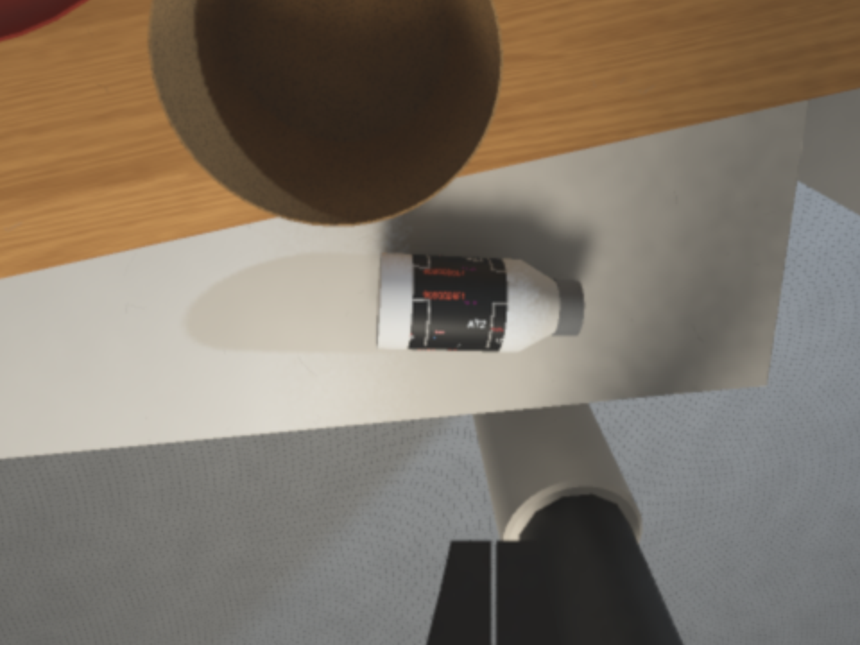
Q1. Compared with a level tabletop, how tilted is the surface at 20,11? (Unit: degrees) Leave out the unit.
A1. 35

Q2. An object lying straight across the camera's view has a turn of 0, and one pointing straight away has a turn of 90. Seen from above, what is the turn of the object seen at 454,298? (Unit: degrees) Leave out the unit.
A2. 4

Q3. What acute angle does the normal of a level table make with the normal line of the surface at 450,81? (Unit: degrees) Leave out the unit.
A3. 80

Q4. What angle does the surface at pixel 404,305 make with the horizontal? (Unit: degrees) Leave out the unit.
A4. 21

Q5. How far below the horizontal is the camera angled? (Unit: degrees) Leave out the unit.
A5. 63

